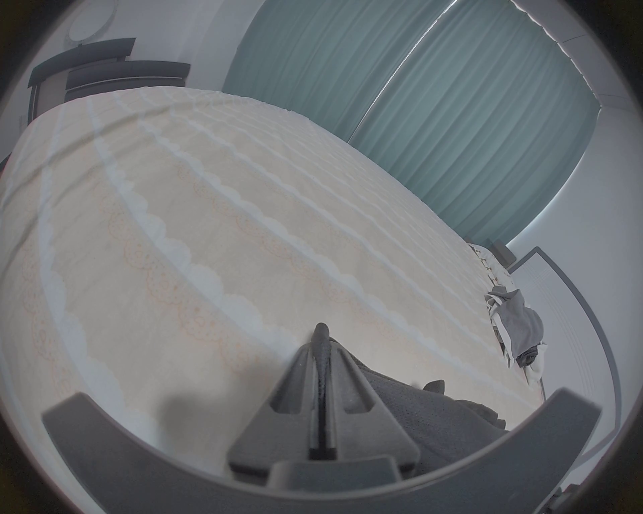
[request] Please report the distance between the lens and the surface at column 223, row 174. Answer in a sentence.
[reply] Its depth is about 6.3 inches.
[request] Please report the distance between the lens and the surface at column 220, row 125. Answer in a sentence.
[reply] Its depth is about 9.6 inches.
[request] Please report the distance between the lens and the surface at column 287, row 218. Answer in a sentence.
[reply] Its depth is about 6.5 inches.
